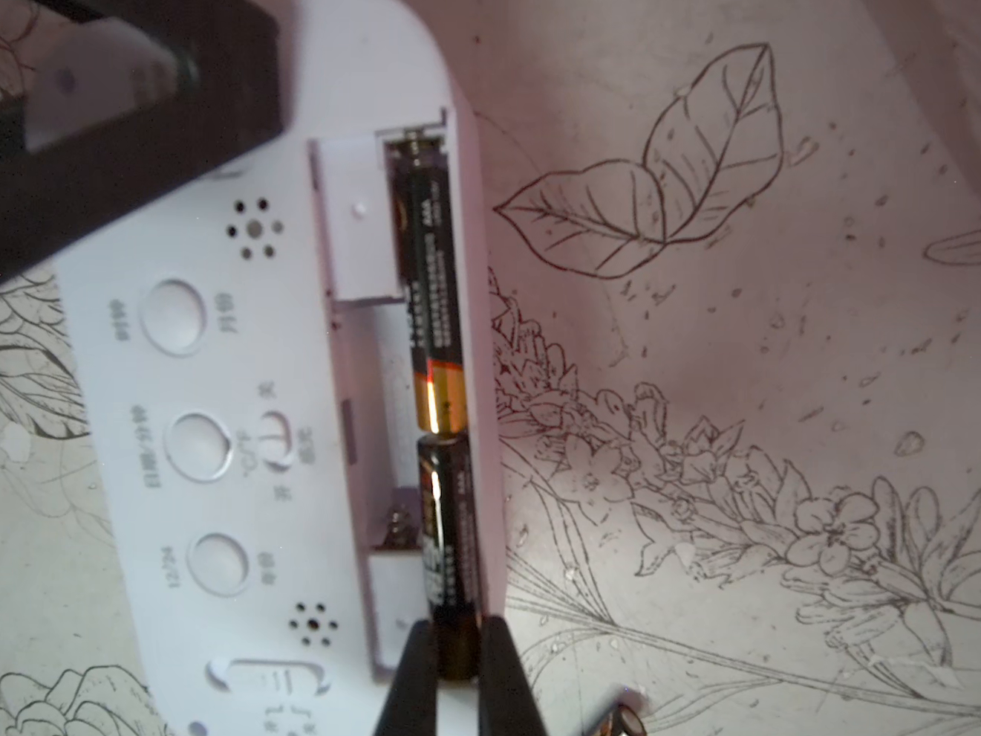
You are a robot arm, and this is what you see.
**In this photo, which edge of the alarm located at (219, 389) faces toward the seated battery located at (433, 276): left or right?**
Right.

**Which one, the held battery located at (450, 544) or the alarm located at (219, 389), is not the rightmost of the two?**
The alarm.

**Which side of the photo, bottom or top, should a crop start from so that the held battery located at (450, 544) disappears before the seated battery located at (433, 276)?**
Bottom.

